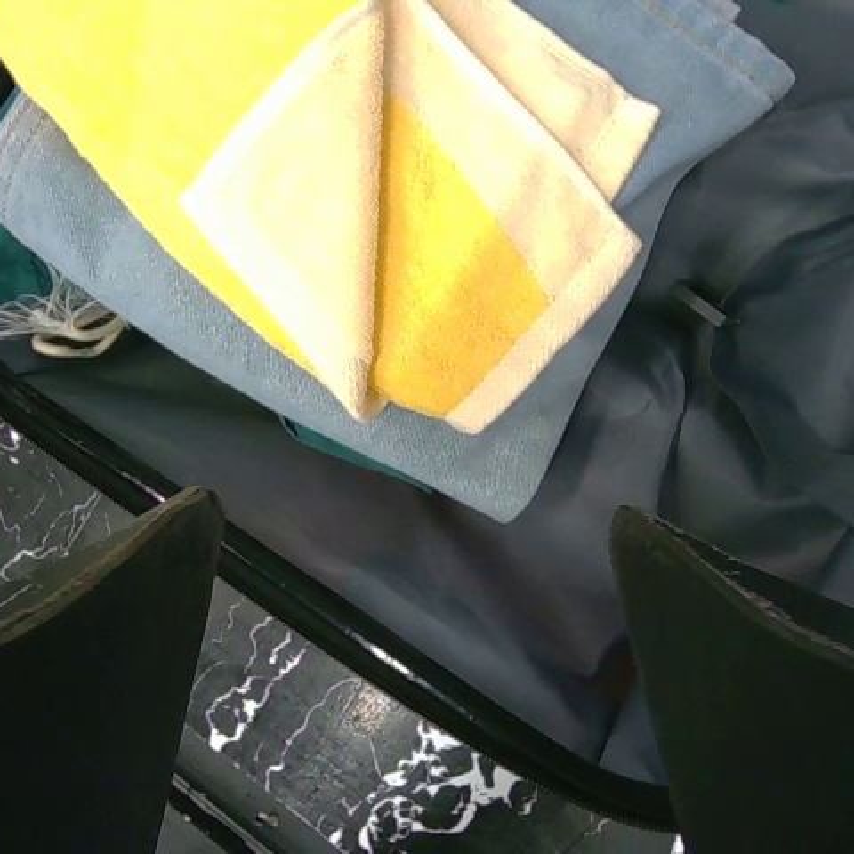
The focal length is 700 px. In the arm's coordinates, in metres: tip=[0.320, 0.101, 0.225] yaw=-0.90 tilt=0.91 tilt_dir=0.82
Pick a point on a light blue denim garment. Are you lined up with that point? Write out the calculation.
Light blue denim garment: at (710, 79)
Going straight down, the gripper lands at: (482, 491)
Error right in the image ≈ 0.087 m
Error up in the image ≈ 0.149 m
Image right, in the arm's axes = (cos(yaw), sin(yaw)) = (cos(-0.90), sin(-0.90)) = (0.622, -0.783)
Image up, in the arm's axes = (-sin(yaw), cos(yaw)) = (0.783, 0.622)
Move = error right · image right + error up · image up = 0.087 · (0.622, -0.783) + 0.149 · (0.783, 0.622) = (0.171, 0.025) m
Target = tip + move = (0.320, 0.101) + (0.171, 0.025) = (0.491, 0.126) m
Distance to move = √(0.171² + 0.025²) = 0.173 m
Lined up (within 0.02 m)? 0.173 ≥ 0.02, so no
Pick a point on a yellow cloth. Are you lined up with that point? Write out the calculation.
Yellow cloth: at (383, 177)
Going straight down, the gripper lands at: (482, 491)
Error right in the image ≈ -0.026 m
Error up in the image ≈ 0.110 m
Image right, in the arm's axes = (cos(yaw), sin(yaw)) = (cos(-0.90), sin(-0.90)) = (0.622, -0.783)
Image up, in the arm's axes = (-sin(yaw), cos(yaw)) = (0.783, 0.622)
Move = error right · image right + error up · image up = -0.026 · (0.622, -0.783) + 0.110 · (0.783, 0.622) = (0.070, 0.089) m
Target = tip + move = (0.320, 0.101) + (0.070, 0.089) = (0.390, 0.190) m
Distance to move = √(0.070² + 0.089²) = 0.113 m
Lined up (within 0.02 m)? 0.113 ≥ 0.02, so no
